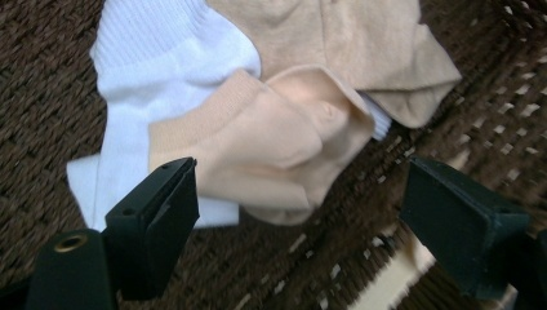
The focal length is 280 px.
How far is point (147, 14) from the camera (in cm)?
14.3
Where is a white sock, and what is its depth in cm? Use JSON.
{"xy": [169, 48], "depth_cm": 14.9}
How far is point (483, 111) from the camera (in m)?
0.157
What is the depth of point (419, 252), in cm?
12.2
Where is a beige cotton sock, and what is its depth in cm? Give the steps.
Pixel: (274, 134)
Edges: (211, 196), (309, 66)
Span in the image = √((309 − 211)² + (196 − 66)²) = 163 px
True span ≈ 8.9 cm
Distance = focal length × true span ÷ span in the image = 280 × 8.9 ÷ 163 = 15.3 cm
